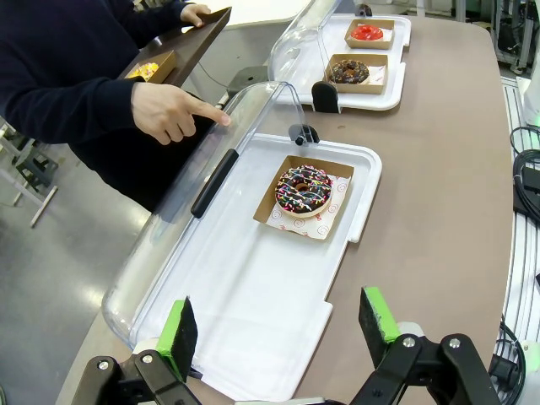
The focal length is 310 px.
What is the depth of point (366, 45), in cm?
70.5
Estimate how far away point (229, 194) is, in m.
0.586
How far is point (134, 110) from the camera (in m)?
0.395
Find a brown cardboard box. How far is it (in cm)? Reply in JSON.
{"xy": [165, 61], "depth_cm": 53.5}
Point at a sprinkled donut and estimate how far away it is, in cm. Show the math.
Position in the image: (305, 186)
Edge pixels: (275, 191), (331, 191)
Size in the image = 331 - 275 = 56 px
True size ≈ 9.2 cm
Depth = focal length × true size / size in the image = 310 × 9.2 / 56 = 50.9 cm
